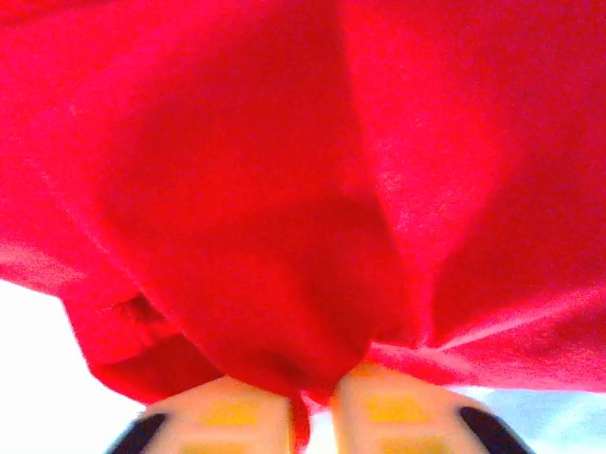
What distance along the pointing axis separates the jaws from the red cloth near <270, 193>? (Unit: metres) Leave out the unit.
0.015
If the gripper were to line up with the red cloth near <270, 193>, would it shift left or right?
left
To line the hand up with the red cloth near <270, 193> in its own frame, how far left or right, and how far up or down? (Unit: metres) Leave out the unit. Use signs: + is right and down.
[-0.010, -0.042]
